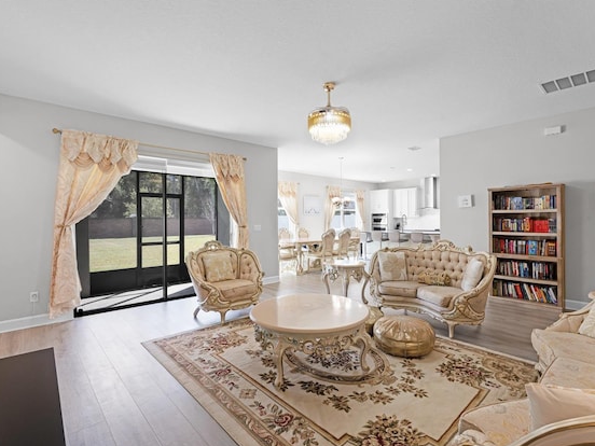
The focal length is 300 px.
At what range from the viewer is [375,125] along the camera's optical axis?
15.7 feet

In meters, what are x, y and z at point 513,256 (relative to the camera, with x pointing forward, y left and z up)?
(4.47, -3.36, -0.53)

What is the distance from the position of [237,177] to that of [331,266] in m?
2.53

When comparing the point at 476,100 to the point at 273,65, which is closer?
the point at 273,65

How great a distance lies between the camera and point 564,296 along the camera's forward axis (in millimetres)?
4077

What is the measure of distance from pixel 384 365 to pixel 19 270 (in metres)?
4.43

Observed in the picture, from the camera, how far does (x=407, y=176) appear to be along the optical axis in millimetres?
10026

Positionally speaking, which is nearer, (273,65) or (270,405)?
(270,405)

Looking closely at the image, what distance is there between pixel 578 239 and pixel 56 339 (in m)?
6.84

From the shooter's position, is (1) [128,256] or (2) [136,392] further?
(1) [128,256]

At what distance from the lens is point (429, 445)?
1679 mm

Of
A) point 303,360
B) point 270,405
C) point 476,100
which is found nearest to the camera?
point 270,405

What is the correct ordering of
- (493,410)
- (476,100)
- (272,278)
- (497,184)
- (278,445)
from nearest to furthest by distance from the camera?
(493,410), (278,445), (476,100), (497,184), (272,278)

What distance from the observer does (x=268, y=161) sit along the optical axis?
6.28 meters

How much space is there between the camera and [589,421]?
2.34ft

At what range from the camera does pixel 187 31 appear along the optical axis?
2.48 metres

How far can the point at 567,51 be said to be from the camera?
8.52 feet

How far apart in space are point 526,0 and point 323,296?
2941mm

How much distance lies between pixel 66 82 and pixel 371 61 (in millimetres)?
3318

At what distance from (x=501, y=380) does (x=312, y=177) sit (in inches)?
319

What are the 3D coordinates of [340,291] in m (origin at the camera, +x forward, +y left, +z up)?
(5.51, -0.80, -1.27)

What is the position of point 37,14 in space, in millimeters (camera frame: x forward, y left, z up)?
(2328, 1933, 1556)

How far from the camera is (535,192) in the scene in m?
4.57
